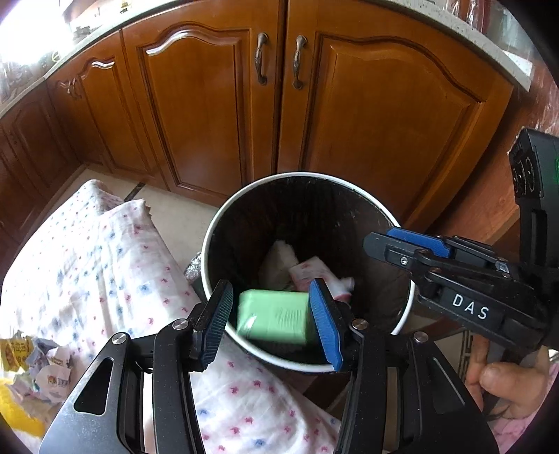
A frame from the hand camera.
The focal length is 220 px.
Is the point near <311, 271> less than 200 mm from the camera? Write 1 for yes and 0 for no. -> 0
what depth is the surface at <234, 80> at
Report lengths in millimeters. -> It's 363 mm away.
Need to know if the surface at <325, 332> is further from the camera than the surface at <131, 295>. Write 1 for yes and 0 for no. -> 0
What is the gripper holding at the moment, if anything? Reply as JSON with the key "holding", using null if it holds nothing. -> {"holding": null}
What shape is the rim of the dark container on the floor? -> Round, like a circle
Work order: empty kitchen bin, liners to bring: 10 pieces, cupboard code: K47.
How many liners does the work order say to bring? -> The work order says to bring 10 pieces.
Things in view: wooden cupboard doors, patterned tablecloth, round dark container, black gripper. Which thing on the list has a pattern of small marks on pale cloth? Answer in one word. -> Tablecloth
